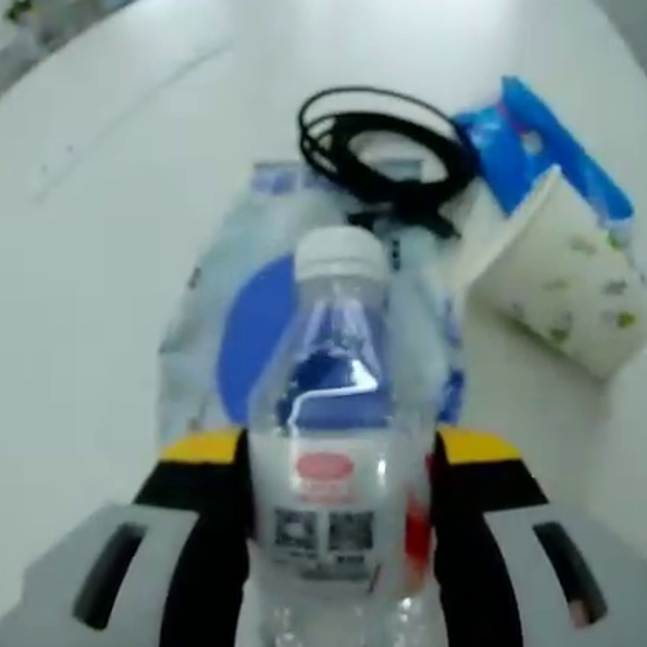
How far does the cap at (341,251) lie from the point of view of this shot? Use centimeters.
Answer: 11.1 cm
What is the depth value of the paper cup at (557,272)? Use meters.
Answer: 0.117 m
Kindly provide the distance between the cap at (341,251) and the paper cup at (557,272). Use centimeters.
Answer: 8.6 cm
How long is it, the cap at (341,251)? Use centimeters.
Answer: 3.0 cm
